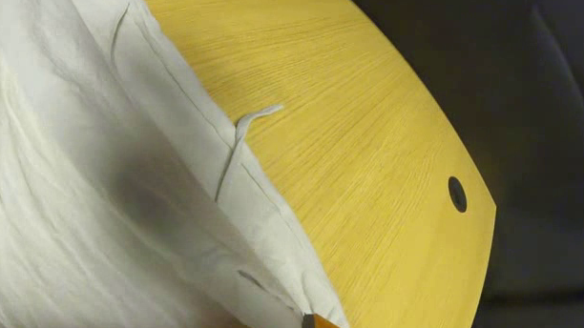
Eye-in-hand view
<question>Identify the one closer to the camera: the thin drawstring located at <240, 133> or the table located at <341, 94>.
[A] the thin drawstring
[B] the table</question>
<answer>[A] the thin drawstring</answer>
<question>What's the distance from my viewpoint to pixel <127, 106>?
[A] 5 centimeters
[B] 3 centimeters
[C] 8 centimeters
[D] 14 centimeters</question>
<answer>[D] 14 centimeters</answer>
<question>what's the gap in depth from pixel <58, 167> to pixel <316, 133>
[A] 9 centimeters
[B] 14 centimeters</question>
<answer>[B] 14 centimeters</answer>
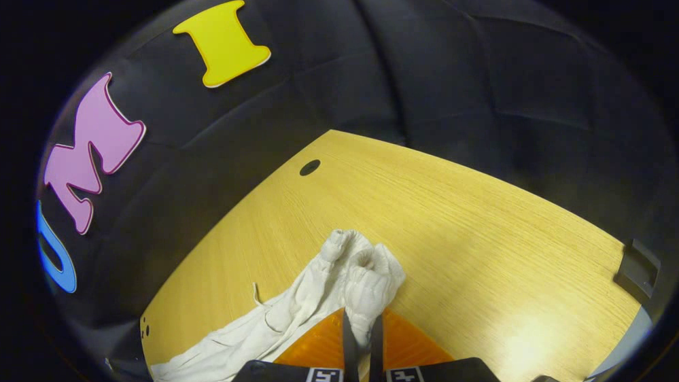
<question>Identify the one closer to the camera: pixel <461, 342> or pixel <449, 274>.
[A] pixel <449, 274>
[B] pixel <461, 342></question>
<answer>[B] pixel <461, 342></answer>
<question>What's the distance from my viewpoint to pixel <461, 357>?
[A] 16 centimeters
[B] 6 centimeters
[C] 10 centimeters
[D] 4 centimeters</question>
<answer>[C] 10 centimeters</answer>
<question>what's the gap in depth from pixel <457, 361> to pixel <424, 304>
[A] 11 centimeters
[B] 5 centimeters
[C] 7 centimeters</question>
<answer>[A] 11 centimeters</answer>
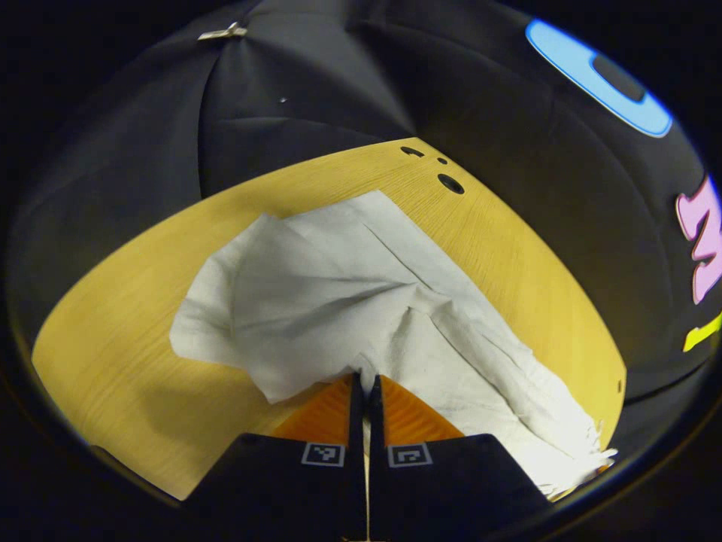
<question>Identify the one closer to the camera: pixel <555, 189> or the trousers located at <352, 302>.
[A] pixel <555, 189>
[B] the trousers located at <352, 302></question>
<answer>[B] the trousers located at <352, 302></answer>
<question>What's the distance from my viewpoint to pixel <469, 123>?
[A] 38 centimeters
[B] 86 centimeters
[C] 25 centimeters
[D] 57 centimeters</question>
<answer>[A] 38 centimeters</answer>
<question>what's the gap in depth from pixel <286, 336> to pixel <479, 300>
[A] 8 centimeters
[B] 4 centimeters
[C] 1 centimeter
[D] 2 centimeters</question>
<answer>[A] 8 centimeters</answer>
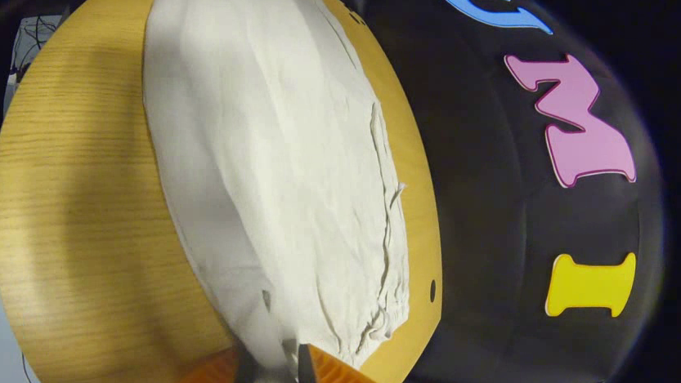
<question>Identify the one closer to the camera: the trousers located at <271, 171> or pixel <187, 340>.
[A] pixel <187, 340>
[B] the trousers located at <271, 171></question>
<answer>[A] pixel <187, 340></answer>
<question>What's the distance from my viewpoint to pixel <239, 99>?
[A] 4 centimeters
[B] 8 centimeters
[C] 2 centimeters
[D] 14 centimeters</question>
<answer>[D] 14 centimeters</answer>
